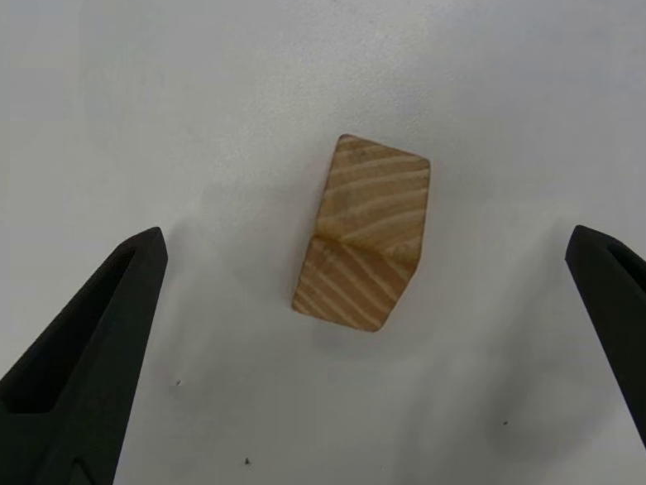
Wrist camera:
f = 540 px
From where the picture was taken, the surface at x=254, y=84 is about 0.14 meters away.
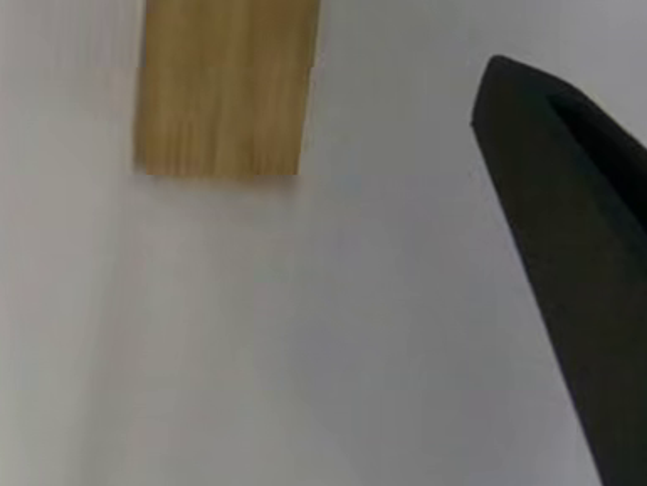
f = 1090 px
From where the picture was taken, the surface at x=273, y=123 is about 0.19 meters away.
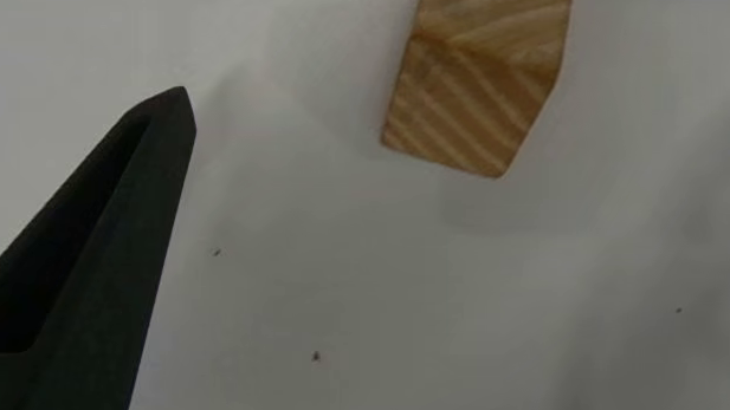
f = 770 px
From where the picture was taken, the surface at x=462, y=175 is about 0.15 meters away.
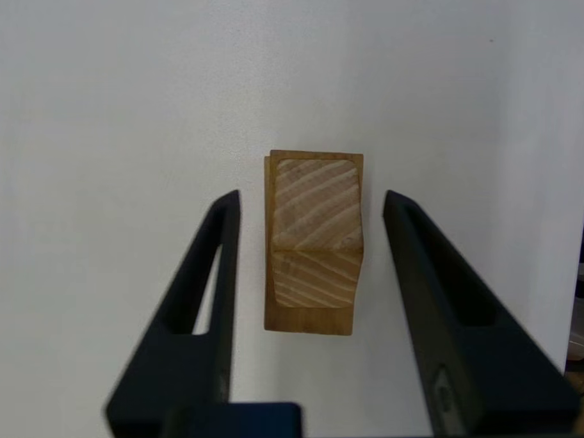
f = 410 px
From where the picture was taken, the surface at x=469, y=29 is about 0.16 meters away.
